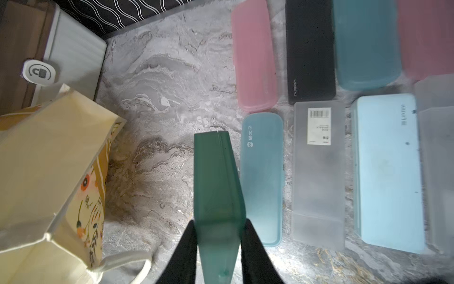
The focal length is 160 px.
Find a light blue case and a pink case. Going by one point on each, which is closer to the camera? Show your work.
Light blue case: pixel (388, 172), depth ≈ 21.6 cm
Pink case: pixel (254, 56), depth ≈ 32.0 cm
Compare the depths: 21.6 < 32.0
Closer to the camera: light blue case
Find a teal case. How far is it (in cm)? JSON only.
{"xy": [261, 176], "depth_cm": 28.4}
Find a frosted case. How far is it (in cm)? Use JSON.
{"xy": [318, 172], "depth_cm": 24.6}
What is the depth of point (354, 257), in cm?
24.0
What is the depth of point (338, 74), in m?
0.26
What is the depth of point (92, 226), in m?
0.27
